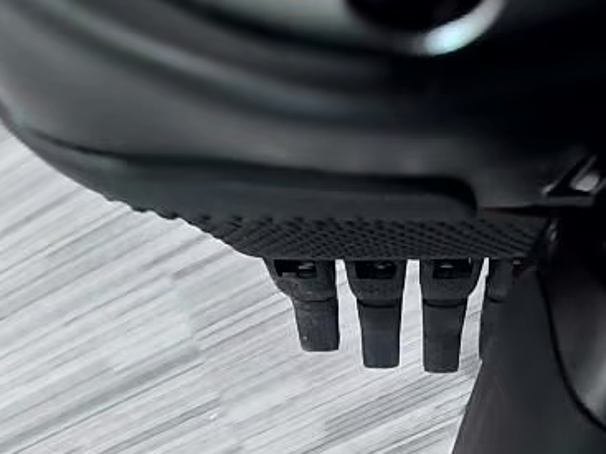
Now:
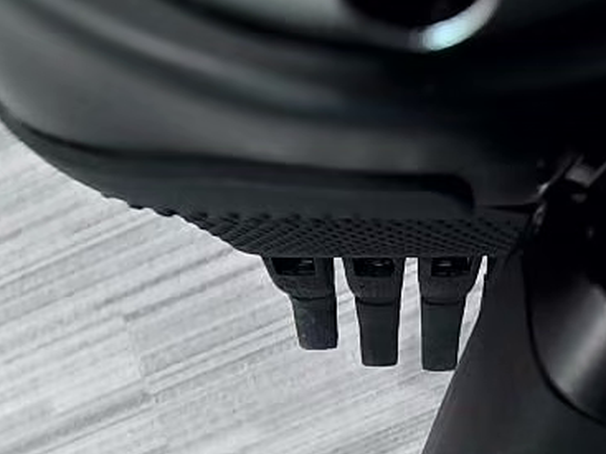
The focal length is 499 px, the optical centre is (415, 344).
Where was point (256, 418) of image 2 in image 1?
[302, 369]
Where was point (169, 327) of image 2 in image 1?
[214, 285]
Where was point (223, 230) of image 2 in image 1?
on the gripper
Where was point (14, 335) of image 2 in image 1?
[70, 299]
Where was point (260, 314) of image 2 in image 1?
hidden
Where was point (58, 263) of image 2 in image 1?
[105, 227]
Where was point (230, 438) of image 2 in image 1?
[278, 389]
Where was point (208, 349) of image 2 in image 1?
[253, 304]
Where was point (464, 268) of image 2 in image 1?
on the gripper
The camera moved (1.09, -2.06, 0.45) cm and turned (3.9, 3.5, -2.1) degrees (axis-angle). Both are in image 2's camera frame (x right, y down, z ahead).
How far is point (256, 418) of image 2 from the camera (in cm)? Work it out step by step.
Match in image 1: (302, 369)
Lens distortion: small
Corrected for the turn = (302, 369) rotated by (-3.9, -3.5, 2.1) degrees = (267, 399)
Shift in y = 399 − 418 = -19 px
Pixels from centre = 399 − 344 = 55 px
Depth = (focal length × move down − pixels from centre × move ahead) / shift = (499 × (-2.06) − 55 × 0.45) / (-19) = (-1027.94 − 24.75) / (-19) = -1052.69 / (-19) = 55.4 cm
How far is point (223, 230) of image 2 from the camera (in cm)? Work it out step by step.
Match in image 1: it moves with the camera, so can't triangulate
Depth by eye ≈ 8.0 cm
